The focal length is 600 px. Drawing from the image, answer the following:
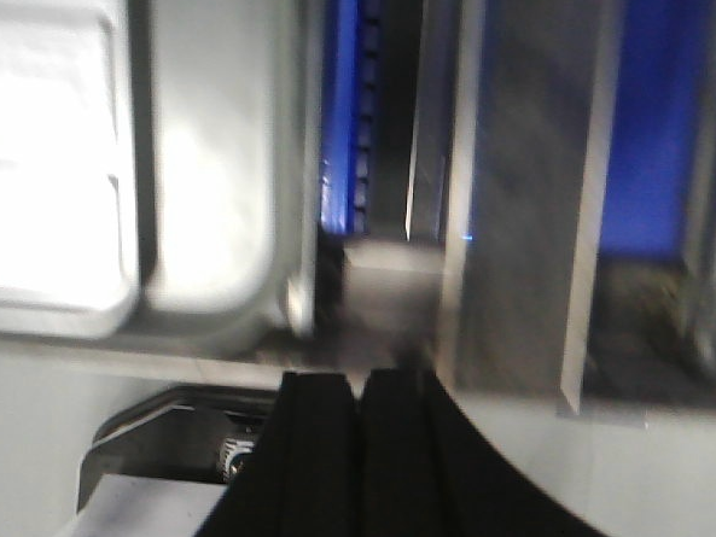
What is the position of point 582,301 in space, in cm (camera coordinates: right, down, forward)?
(6.8, 1.0, 18.3)

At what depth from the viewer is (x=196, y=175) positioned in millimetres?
185

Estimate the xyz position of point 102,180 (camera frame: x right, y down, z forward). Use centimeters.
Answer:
(-7.9, -2.7, 18.3)

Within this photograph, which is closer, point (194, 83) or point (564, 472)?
point (194, 83)

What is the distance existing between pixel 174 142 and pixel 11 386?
950mm

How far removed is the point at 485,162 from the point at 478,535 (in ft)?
0.477

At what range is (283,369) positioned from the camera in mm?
184

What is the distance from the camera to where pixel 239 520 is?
0.074 m

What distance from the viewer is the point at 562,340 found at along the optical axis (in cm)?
18.7

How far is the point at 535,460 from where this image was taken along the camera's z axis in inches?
37.86

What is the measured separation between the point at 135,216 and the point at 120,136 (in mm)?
25

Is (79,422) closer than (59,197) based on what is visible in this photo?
No

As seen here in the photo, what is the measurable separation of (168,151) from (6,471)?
1.023 m

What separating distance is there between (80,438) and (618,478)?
84.2 cm

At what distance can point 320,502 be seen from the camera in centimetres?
7.8

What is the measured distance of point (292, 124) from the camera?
7.47 inches

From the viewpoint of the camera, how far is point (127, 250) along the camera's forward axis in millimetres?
187

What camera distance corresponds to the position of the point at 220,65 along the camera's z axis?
178mm

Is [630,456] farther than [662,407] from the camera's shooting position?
Yes

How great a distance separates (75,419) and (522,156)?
975mm

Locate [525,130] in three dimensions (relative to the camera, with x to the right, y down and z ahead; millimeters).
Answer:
(55, -46, 198)
